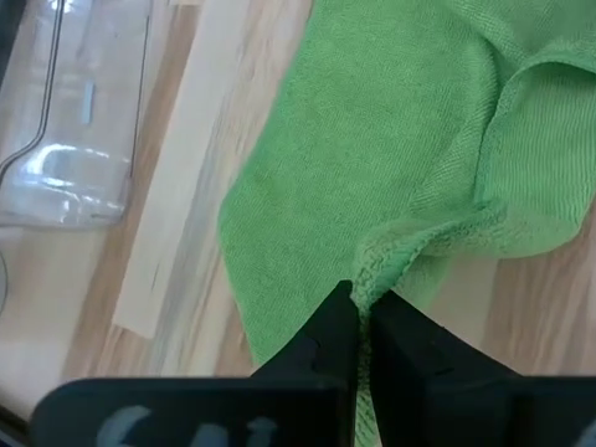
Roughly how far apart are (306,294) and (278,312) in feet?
0.075

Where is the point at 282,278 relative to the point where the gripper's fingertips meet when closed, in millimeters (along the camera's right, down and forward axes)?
(-26, 16, 157)

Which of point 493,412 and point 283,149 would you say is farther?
point 283,149

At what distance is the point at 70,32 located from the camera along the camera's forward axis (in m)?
0.396

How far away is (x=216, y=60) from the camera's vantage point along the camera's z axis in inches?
12.76

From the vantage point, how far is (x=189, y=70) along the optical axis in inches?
13.13

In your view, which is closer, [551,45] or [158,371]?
[551,45]

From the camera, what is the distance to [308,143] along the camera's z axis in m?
0.271

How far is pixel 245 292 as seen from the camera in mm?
275

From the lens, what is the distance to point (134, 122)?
348 mm

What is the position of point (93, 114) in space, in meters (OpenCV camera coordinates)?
(-0.182, -0.097, 0.368)

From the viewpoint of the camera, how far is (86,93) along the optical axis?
37.6cm

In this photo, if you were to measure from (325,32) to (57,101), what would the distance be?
0.886ft

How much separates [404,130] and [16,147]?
0.373 m

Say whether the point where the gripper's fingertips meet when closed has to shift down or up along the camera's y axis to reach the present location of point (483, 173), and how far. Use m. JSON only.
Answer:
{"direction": "up", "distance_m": 0.048}

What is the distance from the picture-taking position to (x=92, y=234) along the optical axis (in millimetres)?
349

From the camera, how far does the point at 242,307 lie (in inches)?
10.84

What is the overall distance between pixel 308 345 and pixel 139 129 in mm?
324

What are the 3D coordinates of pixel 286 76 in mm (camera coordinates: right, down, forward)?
(-8, -106, 290)

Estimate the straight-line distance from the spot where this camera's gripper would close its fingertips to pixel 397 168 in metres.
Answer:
0.152

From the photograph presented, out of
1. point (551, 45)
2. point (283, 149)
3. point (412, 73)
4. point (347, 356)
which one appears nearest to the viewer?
point (347, 356)

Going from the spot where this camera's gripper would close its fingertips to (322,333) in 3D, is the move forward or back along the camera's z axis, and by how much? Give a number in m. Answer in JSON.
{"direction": "back", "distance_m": 0.037}

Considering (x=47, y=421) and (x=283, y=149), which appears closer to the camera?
(x=47, y=421)

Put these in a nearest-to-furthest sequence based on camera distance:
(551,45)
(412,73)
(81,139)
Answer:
(551,45) < (412,73) < (81,139)

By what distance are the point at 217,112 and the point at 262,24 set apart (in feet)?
0.249

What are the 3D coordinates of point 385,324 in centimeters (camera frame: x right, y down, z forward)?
(1.7, 2.0, 7.7)
